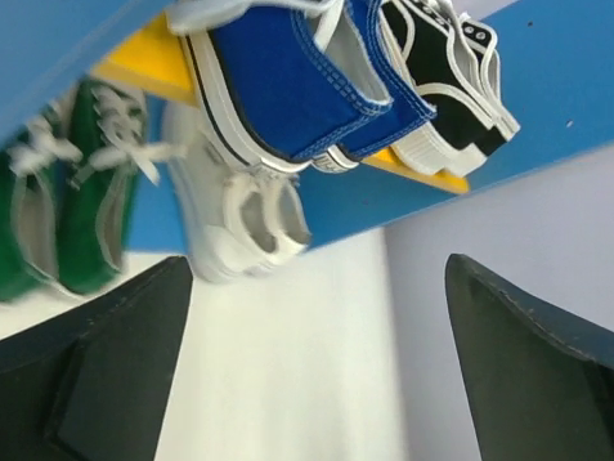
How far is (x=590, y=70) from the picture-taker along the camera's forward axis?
528mm

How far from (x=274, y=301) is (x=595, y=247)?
0.540 meters

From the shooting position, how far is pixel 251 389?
1.967ft

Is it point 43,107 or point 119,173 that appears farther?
point 119,173

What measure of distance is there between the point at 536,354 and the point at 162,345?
8.5cm

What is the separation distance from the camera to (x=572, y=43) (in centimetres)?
54.0

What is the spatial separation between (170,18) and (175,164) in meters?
0.361

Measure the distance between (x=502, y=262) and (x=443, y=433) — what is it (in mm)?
313

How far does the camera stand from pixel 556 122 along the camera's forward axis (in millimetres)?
547

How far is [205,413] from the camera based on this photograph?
0.535m

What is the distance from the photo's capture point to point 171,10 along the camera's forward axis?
0.217 meters

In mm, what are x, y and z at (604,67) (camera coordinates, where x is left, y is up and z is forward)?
(-318, 174, 521)

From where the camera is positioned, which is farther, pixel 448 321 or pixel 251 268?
pixel 448 321

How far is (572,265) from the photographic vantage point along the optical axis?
0.830 m

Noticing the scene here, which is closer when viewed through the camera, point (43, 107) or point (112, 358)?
point (112, 358)

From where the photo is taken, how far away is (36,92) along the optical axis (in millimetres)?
221

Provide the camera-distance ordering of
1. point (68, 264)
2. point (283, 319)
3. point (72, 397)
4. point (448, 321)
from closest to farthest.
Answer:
1. point (72, 397)
2. point (68, 264)
3. point (283, 319)
4. point (448, 321)

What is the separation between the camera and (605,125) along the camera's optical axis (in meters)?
0.519

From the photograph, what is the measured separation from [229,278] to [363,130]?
1.097ft

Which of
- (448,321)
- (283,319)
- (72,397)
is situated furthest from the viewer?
(448,321)

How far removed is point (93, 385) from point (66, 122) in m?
0.410

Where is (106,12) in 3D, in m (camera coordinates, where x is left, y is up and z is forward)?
(0.079, 0.086, 0.194)

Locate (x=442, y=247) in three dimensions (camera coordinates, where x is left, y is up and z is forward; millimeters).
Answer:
(-265, -33, 986)
